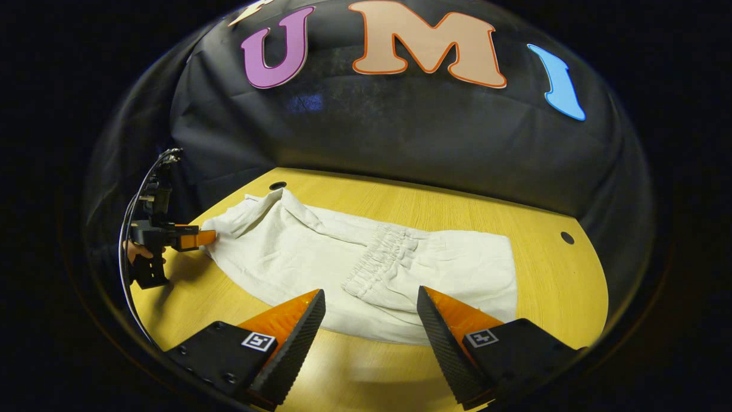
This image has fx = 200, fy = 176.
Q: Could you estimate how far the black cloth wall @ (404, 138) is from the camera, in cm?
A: 21.0 cm
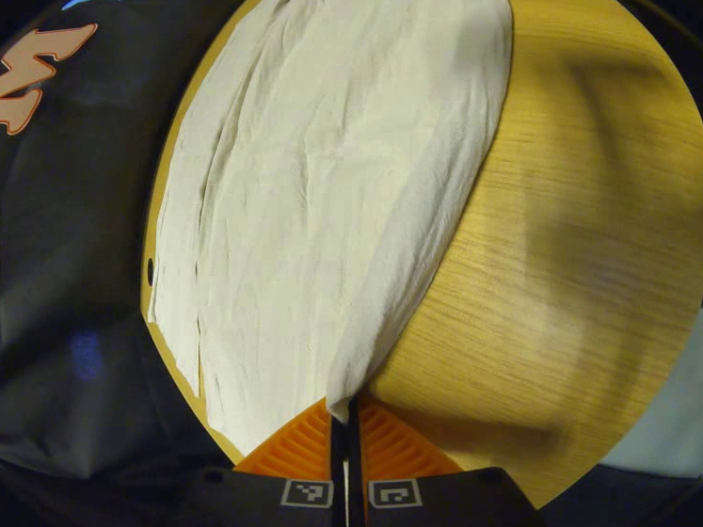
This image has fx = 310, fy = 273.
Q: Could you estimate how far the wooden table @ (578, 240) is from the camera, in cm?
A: 7.0 cm
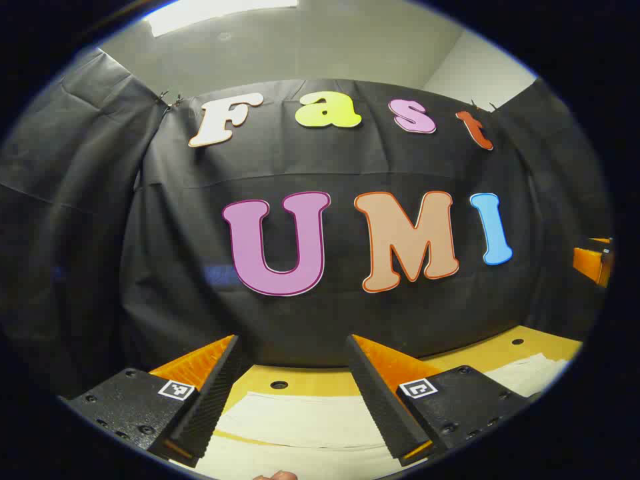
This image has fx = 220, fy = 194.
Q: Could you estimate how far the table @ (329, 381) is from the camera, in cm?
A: 53.9 cm
